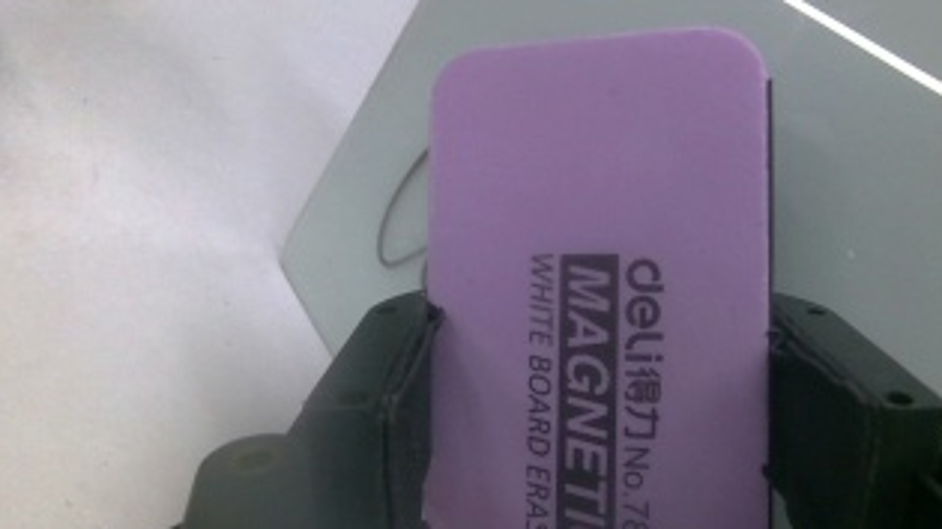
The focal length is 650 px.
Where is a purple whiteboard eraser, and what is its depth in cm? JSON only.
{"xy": [599, 488], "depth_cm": 7.8}
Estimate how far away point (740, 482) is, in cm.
7.6
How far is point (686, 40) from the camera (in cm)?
8.3
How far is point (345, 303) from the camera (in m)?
0.180
